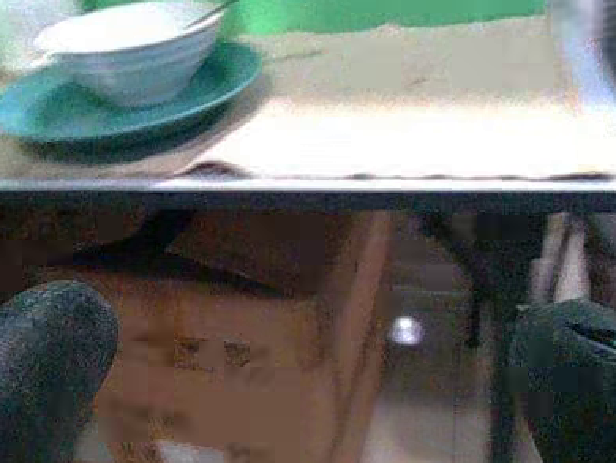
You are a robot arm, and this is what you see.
Give me the range from the camera to the spot at <84, 70>. Report lengths in cm. Tell me briefly.
Answer:
Approximately 48.7cm.
How far into the scene is the spot at <413, 59>, counting from the camera, in cm? Answer in a sentence.
Answer:
The depth is 57.6cm.
Looking at this photo, would you say the spot at <365, 174> is nearer to the camera than the spot at <457, 68>? (yes/no)
Answer:
Yes
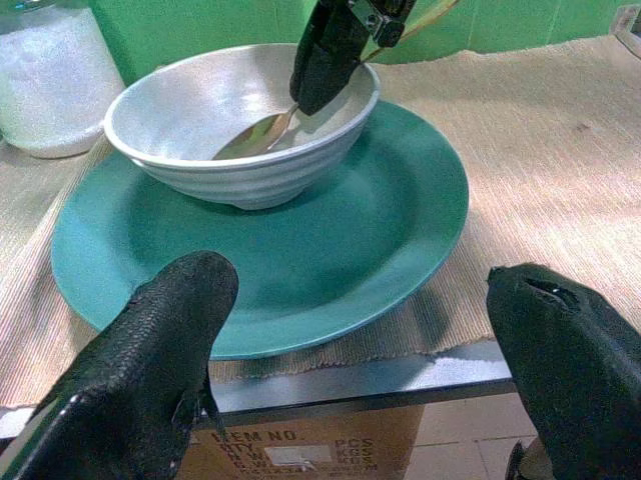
Give me the range from the camera to the spot at <546, 357>. Report lengths in cm. Tell me briefly.
Answer:
Approximately 7.6cm.
How far into the scene is the spot at <566, 86>, counting from the camera, in cm? Answer in a sentence.
Answer:
The depth is 33.8cm.
Looking at this photo, would you say the spot at <476, 69> is nearer to the camera than the spot at <290, 367>? (yes/no)
Answer:
No
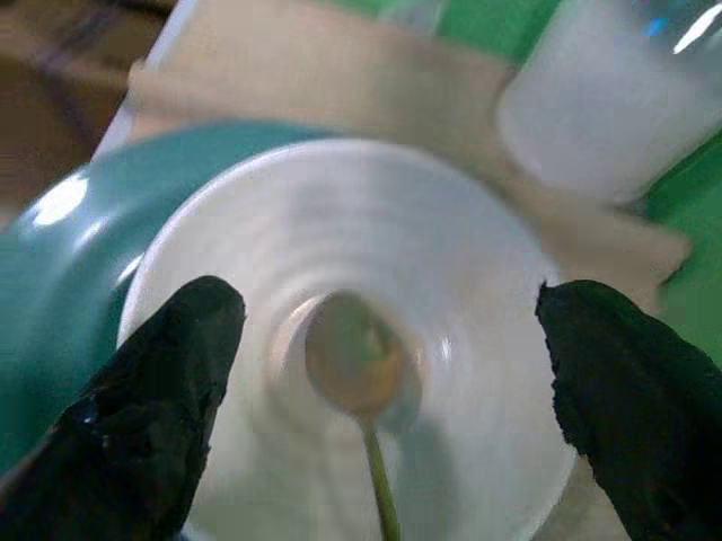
Give me the range from the camera to the spot at <293, 317>. Report lengths in cm. Tell me briefly.
Answer:
Approximately 19.4cm.
How far into the scene is the spot at <183, 228>, counting from the camera, in cm? Answer in a sentence.
Answer:
The depth is 14.8cm.
Looking at this photo, would you say the spot at <214, 218> is nearer to the camera than the spoon bowl @ <351, 361>? (yes/no)
Answer:
Yes
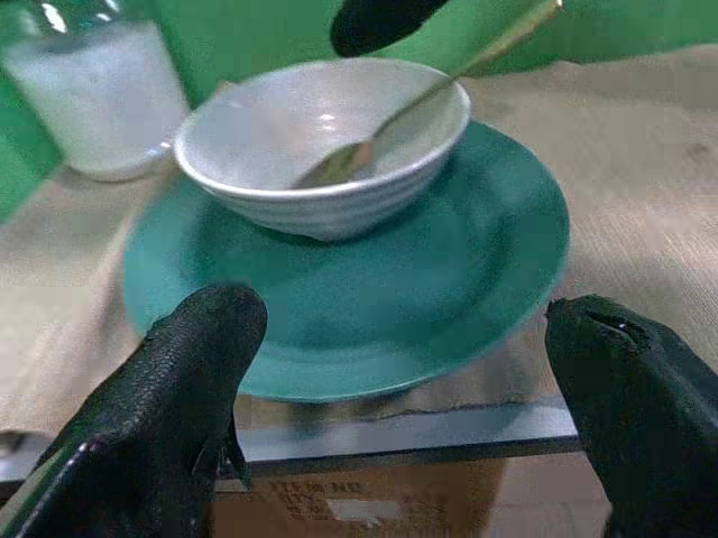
Give me the range from the camera to the plate @ <359, 291>. Report lengths in cm. Tell me briefly.
Answer:
Approximately 22.6cm.
How far into the scene is the spot at <517, 393>, counting from the camera, in cm? Answer in a sentence.
Answer:
The depth is 18.7cm.
Looking at this photo, would you say the spot at <36, 50> is nearer to the camera than the spot at <419, 443>? (yes/no)
Answer:
No
